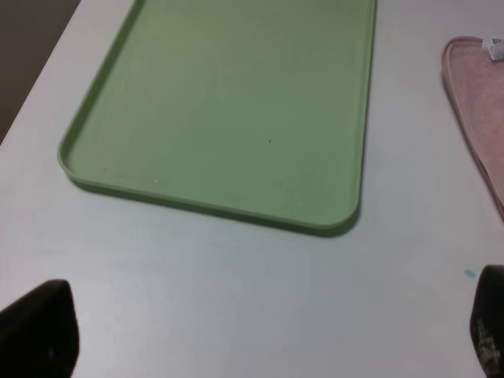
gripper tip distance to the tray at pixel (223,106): 34.4 cm
